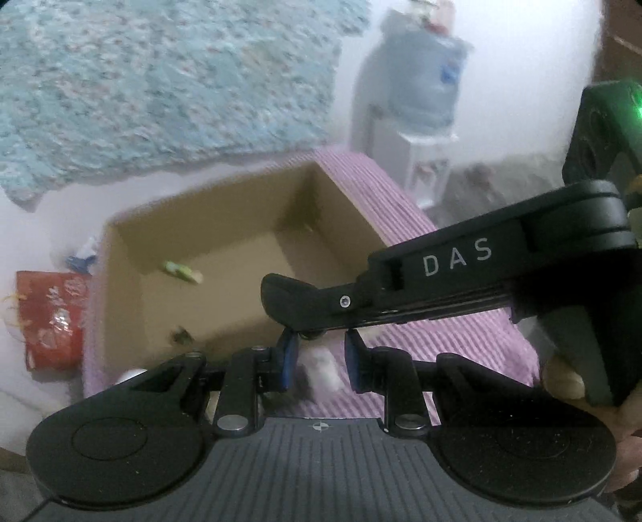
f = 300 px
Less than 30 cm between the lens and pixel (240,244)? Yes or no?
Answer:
No
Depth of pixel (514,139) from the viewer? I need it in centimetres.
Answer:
156.0 cm
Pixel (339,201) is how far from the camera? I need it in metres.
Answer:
0.387 m
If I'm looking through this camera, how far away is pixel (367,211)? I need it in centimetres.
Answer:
50.5 cm
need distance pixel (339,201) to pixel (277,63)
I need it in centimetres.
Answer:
71.7 cm
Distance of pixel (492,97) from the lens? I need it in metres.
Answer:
1.247 m
